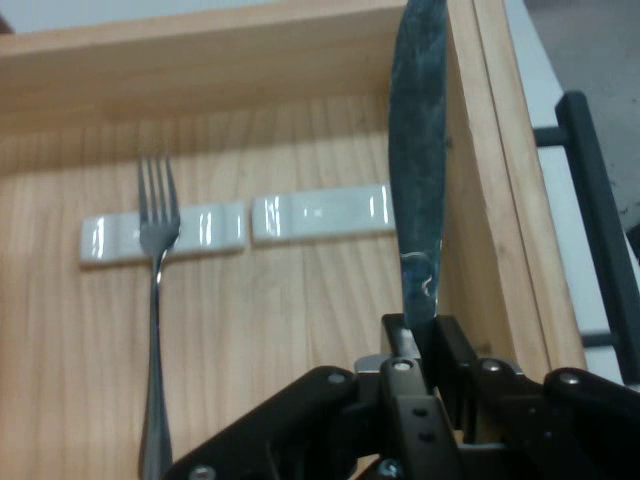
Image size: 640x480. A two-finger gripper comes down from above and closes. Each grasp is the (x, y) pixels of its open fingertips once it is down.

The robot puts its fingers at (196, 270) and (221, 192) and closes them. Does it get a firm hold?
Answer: Yes

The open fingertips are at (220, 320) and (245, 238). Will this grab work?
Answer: No

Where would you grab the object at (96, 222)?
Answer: [[115, 192], [150, 305]]

